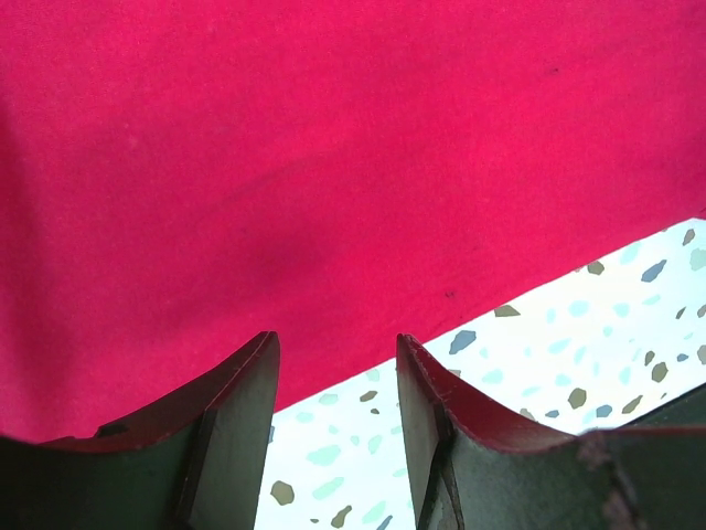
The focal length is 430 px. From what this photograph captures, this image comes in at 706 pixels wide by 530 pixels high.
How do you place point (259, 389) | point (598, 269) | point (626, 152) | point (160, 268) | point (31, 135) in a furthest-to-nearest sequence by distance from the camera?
1. point (598, 269)
2. point (626, 152)
3. point (160, 268)
4. point (31, 135)
5. point (259, 389)

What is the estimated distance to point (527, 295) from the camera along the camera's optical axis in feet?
0.808

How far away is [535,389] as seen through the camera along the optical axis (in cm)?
27.8

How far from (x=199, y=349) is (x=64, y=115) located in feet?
0.356

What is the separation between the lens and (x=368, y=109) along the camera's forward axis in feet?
0.596

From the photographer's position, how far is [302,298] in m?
0.205

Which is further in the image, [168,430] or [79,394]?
[79,394]

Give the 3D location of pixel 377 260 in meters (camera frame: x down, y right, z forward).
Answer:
(-0.004, 0.009, 0.209)

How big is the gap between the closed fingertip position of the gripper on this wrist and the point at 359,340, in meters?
0.077

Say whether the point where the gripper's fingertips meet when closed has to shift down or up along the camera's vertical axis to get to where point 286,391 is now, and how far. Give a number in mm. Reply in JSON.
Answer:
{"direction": "down", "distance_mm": 39}

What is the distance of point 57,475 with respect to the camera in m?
0.042

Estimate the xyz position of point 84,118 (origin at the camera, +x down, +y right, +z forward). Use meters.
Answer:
(-0.054, -0.100, 0.154)

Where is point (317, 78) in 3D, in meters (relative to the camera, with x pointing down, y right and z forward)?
(-0.076, -0.017, 0.172)

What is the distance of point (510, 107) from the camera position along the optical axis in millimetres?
199

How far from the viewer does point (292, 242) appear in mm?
194

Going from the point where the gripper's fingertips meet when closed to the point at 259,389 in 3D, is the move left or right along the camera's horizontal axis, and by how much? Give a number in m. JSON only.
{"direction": "left", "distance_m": 0.018}

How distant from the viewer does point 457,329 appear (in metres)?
0.241

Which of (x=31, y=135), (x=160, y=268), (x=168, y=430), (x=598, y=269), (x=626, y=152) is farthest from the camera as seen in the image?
(x=598, y=269)

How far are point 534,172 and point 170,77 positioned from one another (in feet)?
0.558

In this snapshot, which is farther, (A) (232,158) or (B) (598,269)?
(B) (598,269)

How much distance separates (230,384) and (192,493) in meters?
0.029

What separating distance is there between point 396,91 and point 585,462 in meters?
0.174

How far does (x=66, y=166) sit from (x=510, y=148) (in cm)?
18.9

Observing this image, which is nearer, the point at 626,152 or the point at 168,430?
the point at 168,430

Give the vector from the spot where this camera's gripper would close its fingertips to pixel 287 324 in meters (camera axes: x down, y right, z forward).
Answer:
(0.002, -0.027, 0.060)

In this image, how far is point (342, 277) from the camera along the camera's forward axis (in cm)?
20.7

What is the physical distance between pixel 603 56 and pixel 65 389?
0.956 ft
